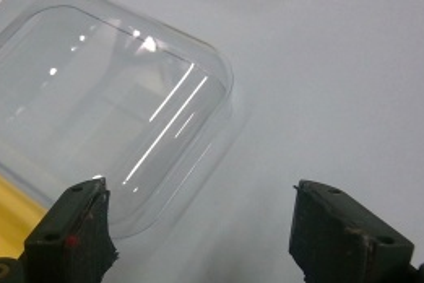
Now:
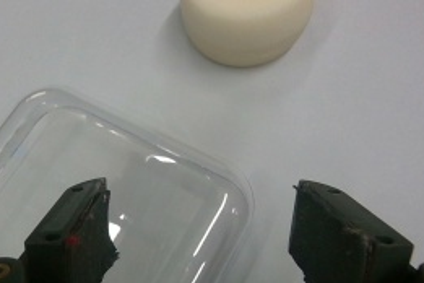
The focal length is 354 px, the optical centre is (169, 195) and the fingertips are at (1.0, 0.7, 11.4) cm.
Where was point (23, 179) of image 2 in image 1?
[10, 67]
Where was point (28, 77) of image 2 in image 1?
out of view
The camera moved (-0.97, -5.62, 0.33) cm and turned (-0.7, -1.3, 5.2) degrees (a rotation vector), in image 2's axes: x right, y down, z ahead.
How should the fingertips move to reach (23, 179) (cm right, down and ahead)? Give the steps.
Match in image 1: (10, 67)
Lens distortion: small
Without the rotation = (10, 67) rotated by (0.7, 1.3, -5.2) degrees = (8, 78)
Shift in y = 78 - 179 = -101 px
Pixels from centre = 78 - 195 = -117 px
Depth = (focal length * move down - pixels from centre * move ahead) / shift = (354 * (-5.62) - (-117) * 0.33) / (-101) = (-1989.48 - (-38.61)) / (-101) = -1950.87 / (-101) = 19.3 cm
Right of the camera = (x - centre x) * depth / focal length = (23 - 169) * 19.3 / 354 = -8.0 cm
Down from the camera = (y - centre y) * depth / focal length = (179 - 195) * 19.3 / 354 = -0.9 cm
Offset = (right, down, depth) - fingertips = (-8.0, -0.9, 19.3) - (1.0, 0.7, 11.4) = (-9.0, -1.6, 7.9) cm
Would the fingertips close on that exact spot? no
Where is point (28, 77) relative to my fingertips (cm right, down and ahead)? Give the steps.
Match in image 1: out of view, so can't triangulate
Estimated depth: about 21.5 cm
Right of the camera = (x - centre x) * depth / focal length = (28 - 169) * 21.5 / 354 = -8.6 cm
Down from the camera = (y - centre y) * depth / focal length = (77 - 195) * 21.5 / 354 = -7.2 cm
Offset = (right, down, depth) - fingertips = (-8.6, -7.2, 21.5) - (1.0, 0.7, 11.4) = (-9.6, -7.9, 10.1) cm
Would the fingertips close on that exact spot? no
